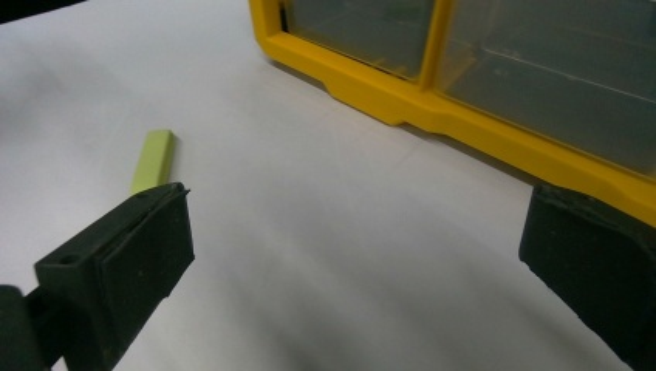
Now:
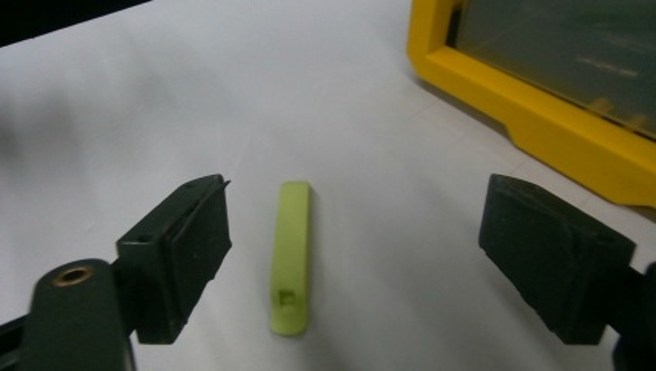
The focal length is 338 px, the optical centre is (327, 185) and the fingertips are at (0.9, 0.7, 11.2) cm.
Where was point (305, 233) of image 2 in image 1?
[161, 167]
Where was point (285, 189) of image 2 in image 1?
[149, 136]
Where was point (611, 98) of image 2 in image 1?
[387, 57]
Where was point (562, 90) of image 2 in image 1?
[355, 54]
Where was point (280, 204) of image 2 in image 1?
[144, 147]
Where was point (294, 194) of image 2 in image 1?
[156, 137]
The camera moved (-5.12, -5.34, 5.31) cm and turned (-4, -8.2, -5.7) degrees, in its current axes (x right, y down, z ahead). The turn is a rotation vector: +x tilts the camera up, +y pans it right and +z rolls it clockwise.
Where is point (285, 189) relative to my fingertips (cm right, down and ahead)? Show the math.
Match in image 1: (149, 136)
Lens distortion: small
Corrected for the turn = (149, 136) rotated by (4, 8.2, 5.7) degrees = (211, 101)
Shift in y = 101 - 189 = -88 px
Pixels from centre = 101 - 185 = -84 px
Depth = (focal length * move down - pixels from centre * move ahead) / shift = (338 * (-5.34) - (-84) * 5.31) / (-88) = (-1804.92 - (-446.04)) / (-88) = -1358.88 / (-88) = 15.4 cm
Right of the camera = (x - centre x) * depth / focal length = (285 - 327) * 15.4 / 338 = -1.9 cm
Down from the camera = (y - centre y) * depth / focal length = (189 - 185) * 15.4 / 338 = 0.2 cm
From the fingertips = (right, down, depth) - fingertips = (-1.9, 0.2, 15.4) - (0.9, 0.7, 11.2) = (-2.8, -0.5, 4.2) cm
Between the fingers? no
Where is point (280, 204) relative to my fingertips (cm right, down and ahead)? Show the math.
Match in image 1: (144, 147)
Lens distortion: small
Corrected for the turn = (144, 147) rotated by (4, 8.2, 5.7) degrees = (206, 111)
Shift in y = 111 - 204 = -93 px
Pixels from centre = 111 - 185 = -74 px
Depth = (focal length * move down - pixels from centre * move ahead) / shift = (338 * (-5.34) - (-74) * 5.31) / (-93) = (-1804.92 - (-392.94)) / (-93) = -1411.98 / (-93) = 15.2 cm
Right of the camera = (x - centre x) * depth / focal length = (280 - 327) * 15.2 / 338 = -2.1 cm
Down from the camera = (y - centre y) * depth / focal length = (204 - 185) * 15.2 / 338 = 0.9 cm
From the fingertips = (right, down, depth) - fingertips = (-2.1, 0.9, 15.2) - (0.9, 0.7, 11.2) = (-3.0, 0.2, 4.0) cm
Between the fingers? no
